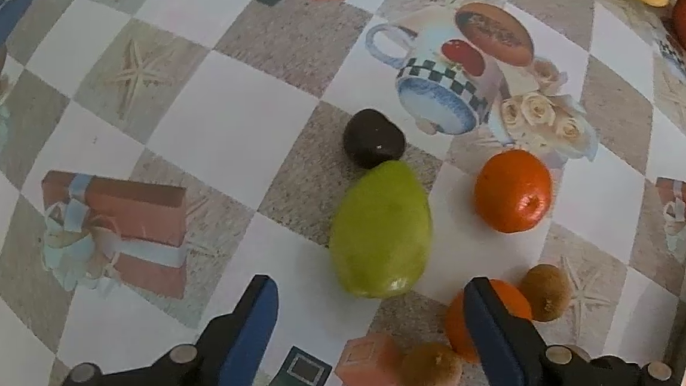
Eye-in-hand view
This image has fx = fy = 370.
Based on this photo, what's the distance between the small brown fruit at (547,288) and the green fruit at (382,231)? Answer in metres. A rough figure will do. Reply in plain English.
Measured in 3D, the distance from the small brown fruit at (547,288) to the green fruit at (382,231) is 0.08 m.
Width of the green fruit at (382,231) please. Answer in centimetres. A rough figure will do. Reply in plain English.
For the green fruit at (382,231), the width is 4 cm.
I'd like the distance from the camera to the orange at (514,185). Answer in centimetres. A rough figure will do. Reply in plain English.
Measured from the camera, the orange at (514,185) is 15 cm away.
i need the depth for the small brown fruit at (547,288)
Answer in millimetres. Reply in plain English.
The estimated depth of the small brown fruit at (547,288) from the camera is 147 mm.
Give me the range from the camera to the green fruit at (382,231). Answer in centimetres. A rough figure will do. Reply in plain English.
In this image, the depth of the green fruit at (382,231) is roughly 14 cm.
